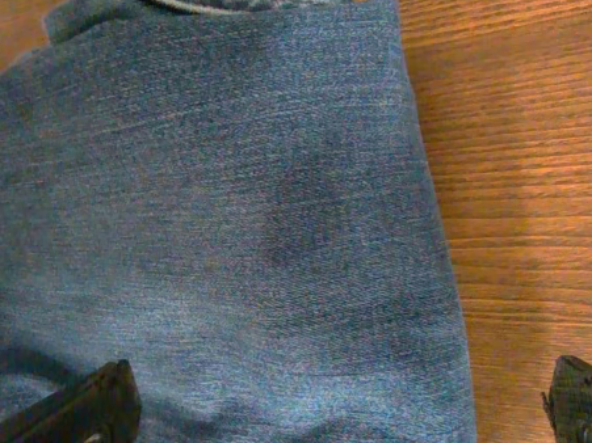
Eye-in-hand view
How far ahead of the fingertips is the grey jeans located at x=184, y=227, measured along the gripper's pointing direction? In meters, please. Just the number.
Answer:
0.052
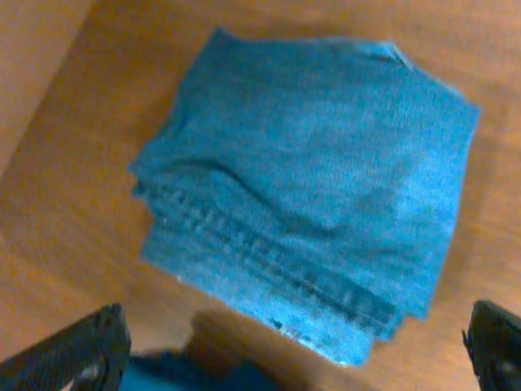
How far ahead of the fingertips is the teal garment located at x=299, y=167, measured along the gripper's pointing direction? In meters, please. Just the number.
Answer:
0.188
